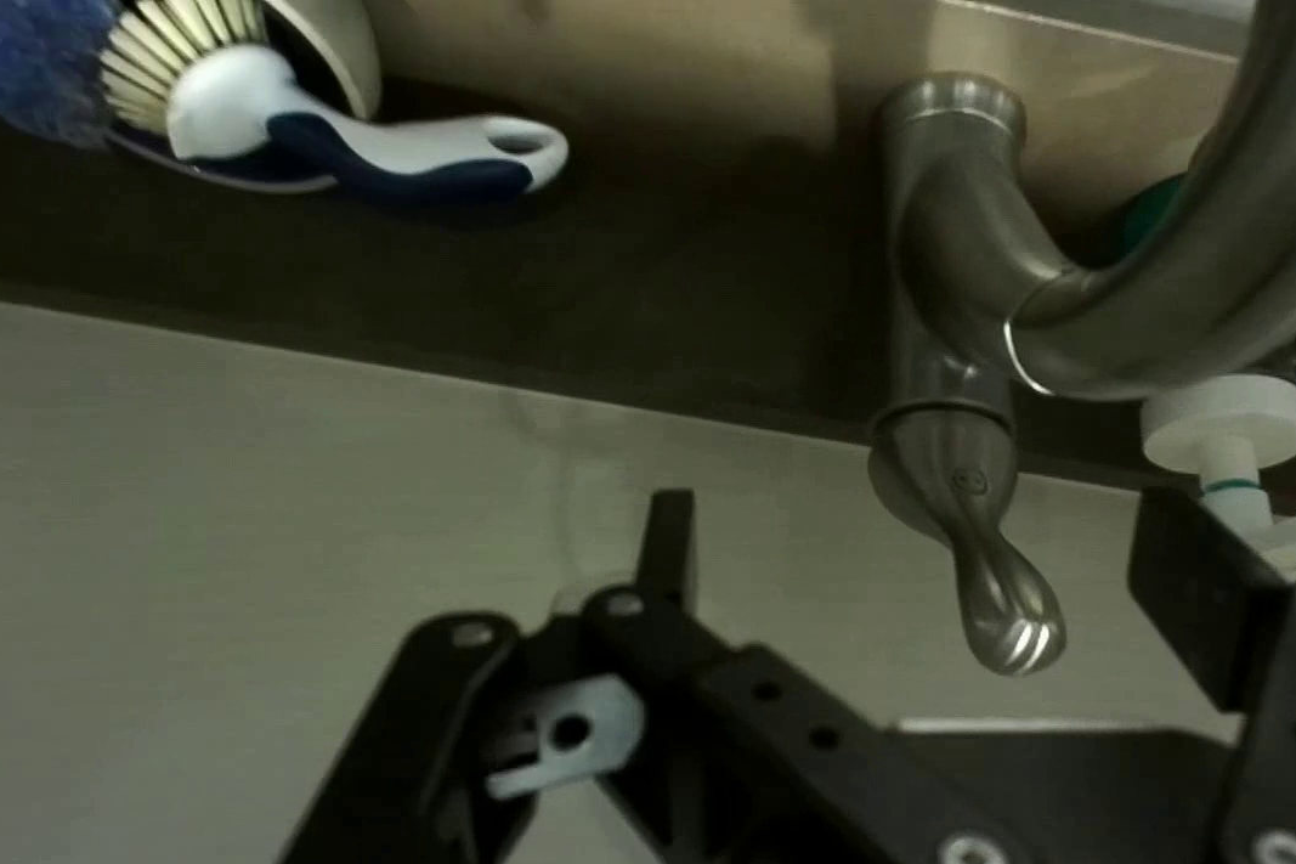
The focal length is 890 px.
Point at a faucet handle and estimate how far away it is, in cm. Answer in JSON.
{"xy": [941, 457], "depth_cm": 28.6}
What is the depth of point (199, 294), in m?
0.376
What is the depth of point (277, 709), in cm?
34.1
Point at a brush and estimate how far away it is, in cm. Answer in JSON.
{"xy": [197, 80], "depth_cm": 30.8}
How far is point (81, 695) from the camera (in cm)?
33.3
